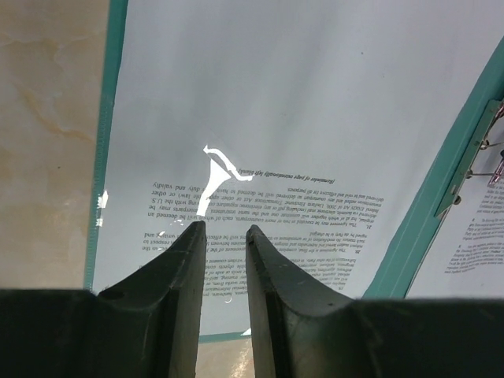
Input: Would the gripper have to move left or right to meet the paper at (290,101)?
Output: Going by the photo, right.
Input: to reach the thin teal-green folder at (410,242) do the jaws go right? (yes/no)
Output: yes
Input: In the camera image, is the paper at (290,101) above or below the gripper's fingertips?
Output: The paper at (290,101) appears above the gripper's fingertips in the camera image.
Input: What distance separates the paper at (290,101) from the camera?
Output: Around 19.0 centimetres.
